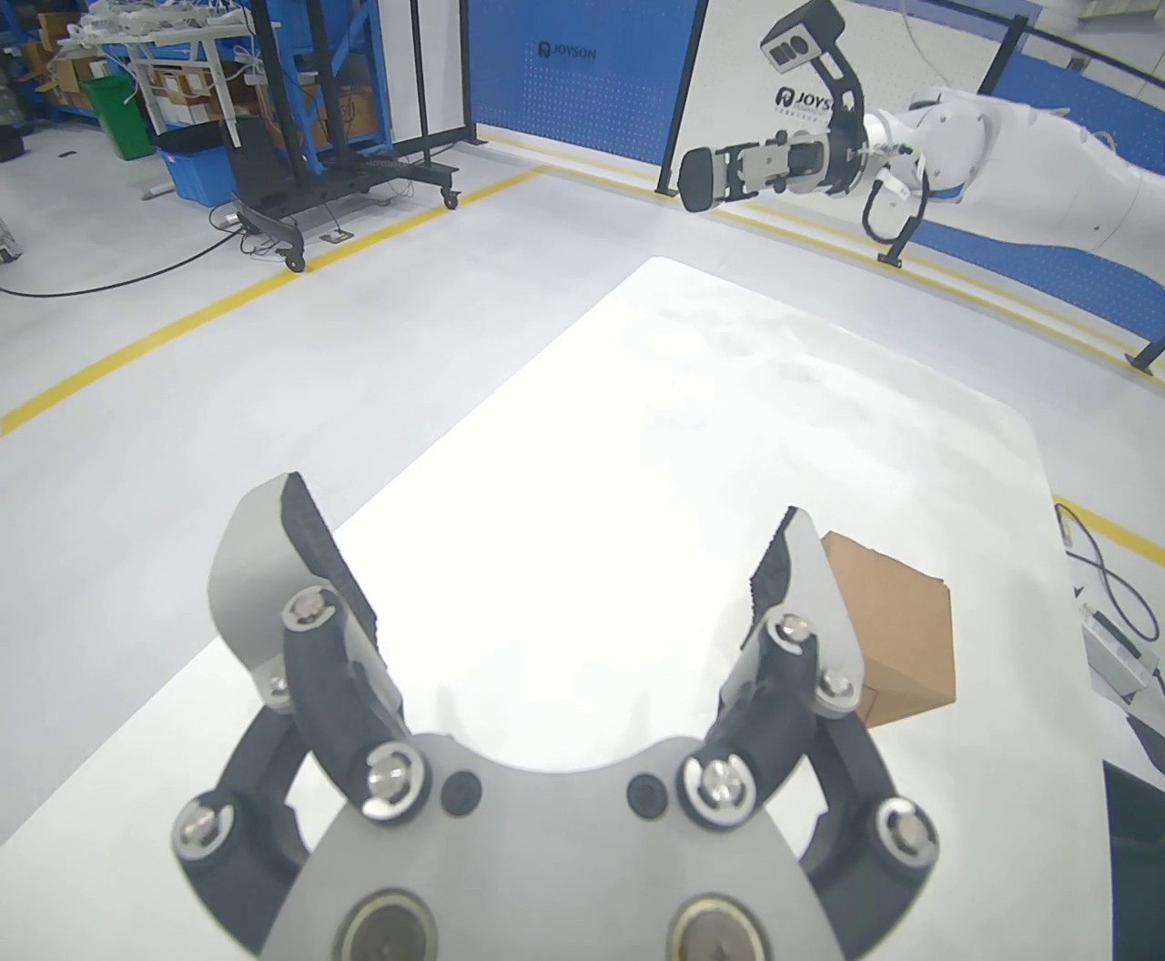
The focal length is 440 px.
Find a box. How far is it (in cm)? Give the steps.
Position in the image: (896, 628)
Opposite edges: (883, 554), (918, 712)
Span in the image = √((918 − 883)² + (712 − 554)²) = 162 px
True span ≈ 9.3 cm
Distance from the camera = focal length × true span ÷ span in the image = 440 × 9.3 ÷ 162 = 25.3 cm
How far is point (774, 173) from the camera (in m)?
0.381
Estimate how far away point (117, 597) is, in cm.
86.1
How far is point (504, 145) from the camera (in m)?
3.093
